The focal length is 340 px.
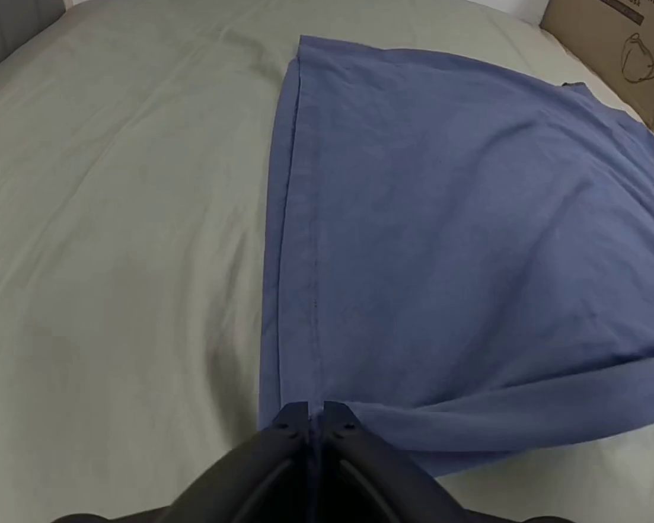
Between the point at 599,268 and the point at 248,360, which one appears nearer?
the point at 248,360

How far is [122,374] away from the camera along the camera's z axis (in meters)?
0.15

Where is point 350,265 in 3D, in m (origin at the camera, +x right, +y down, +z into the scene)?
(0.014, 0.003, 0.196)

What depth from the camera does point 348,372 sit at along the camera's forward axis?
6.28 inches

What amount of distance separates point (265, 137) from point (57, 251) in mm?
182

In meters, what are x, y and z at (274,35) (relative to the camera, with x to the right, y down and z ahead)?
(-0.069, -0.309, 0.390)

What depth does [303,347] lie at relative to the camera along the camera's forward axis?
16.5 cm

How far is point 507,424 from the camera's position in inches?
5.65

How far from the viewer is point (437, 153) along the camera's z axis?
0.26m

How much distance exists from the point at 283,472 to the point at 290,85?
0.32m

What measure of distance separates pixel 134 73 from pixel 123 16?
1.146 ft

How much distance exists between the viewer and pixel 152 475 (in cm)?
12.6

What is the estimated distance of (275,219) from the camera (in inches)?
8.38

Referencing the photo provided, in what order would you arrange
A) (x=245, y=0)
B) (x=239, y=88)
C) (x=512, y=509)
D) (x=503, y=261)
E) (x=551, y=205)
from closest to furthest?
1. (x=512, y=509)
2. (x=503, y=261)
3. (x=551, y=205)
4. (x=239, y=88)
5. (x=245, y=0)

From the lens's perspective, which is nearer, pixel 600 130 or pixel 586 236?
pixel 586 236

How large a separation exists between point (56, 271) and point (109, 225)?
0.05 m

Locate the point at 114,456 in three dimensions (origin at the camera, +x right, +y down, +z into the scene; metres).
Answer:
(-0.105, 0.097, 0.127)

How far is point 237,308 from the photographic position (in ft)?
0.59

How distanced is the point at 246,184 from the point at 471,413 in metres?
0.20

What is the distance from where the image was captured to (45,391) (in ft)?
0.45

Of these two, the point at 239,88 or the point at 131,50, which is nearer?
the point at 239,88

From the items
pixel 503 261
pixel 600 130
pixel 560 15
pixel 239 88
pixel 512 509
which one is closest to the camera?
pixel 512 509

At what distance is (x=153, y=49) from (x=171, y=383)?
0.44 m
